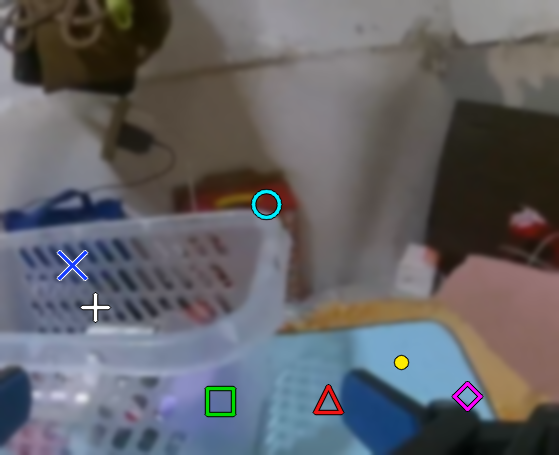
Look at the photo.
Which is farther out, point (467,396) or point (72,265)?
point (72,265)

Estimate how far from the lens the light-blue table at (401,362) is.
0.367 meters

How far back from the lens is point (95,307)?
0.391 meters

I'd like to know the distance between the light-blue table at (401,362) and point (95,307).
0.259 meters

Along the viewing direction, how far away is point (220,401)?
0.234 meters

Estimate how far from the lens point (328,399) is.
0.336 meters

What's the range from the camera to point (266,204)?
1.061 meters

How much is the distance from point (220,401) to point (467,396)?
0.190 meters

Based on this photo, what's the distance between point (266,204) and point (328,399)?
0.748 meters

